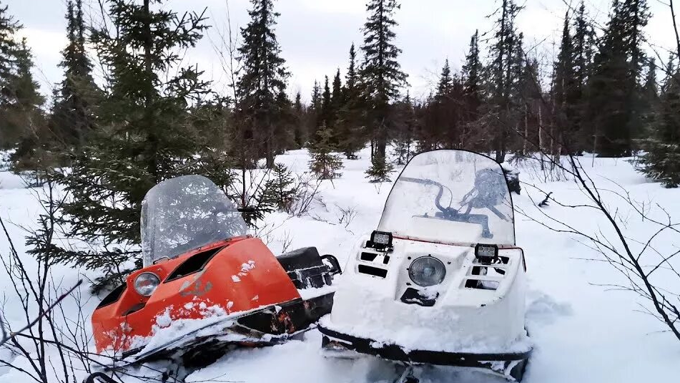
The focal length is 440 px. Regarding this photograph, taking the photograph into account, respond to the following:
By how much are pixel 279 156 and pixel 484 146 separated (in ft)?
47.5

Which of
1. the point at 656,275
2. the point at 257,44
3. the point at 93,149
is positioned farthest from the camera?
the point at 257,44

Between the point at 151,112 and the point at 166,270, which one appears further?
the point at 151,112

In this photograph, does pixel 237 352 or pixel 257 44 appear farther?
pixel 257 44

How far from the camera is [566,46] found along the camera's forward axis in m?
11.6

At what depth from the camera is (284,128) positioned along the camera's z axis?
26412 mm

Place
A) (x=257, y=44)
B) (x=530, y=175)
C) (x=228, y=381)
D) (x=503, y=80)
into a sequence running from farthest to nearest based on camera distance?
1. (x=257, y=44)
2. (x=503, y=80)
3. (x=530, y=175)
4. (x=228, y=381)

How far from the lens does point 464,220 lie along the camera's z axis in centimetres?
355

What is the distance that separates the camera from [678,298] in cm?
376

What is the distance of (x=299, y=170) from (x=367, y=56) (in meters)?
8.90

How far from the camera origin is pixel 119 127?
650 centimetres

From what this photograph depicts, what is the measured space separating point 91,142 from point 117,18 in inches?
74.3

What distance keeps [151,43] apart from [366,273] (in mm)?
5425

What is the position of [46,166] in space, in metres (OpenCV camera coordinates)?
(-2.66, -0.22, 4.02)

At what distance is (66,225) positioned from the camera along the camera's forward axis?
6896 mm

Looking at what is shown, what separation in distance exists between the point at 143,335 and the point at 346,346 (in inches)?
62.7

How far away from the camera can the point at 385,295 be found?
9.47 feet

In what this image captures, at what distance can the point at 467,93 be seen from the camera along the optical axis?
22.9 m

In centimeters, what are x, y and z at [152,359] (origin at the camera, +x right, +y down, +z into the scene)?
(-148, 133, 343)

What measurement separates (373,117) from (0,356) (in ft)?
78.0

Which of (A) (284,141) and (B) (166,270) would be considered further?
(A) (284,141)

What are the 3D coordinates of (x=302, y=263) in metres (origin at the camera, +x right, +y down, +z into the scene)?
(-0.41, 0.80, 4.85)

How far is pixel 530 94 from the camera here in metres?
3.48
